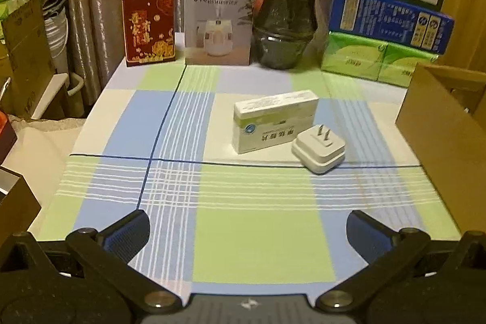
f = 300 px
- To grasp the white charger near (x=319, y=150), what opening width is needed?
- about 6.7 centimetres
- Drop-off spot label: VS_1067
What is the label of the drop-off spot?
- VS_1067
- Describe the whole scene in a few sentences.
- A table covered with a blue, green and white checked cloth holds a small white and green box and a white plug adapter. Along the back are a red packet, a dark jar-like object and some green packs, with brown cardboard boxes at the sides. Two dark gripper jaws reach in from the bottom of the view.
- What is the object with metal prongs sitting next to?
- A small white and green box
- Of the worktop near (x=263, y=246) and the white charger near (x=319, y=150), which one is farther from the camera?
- the white charger
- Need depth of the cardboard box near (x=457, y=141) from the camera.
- about 33.2 centimetres
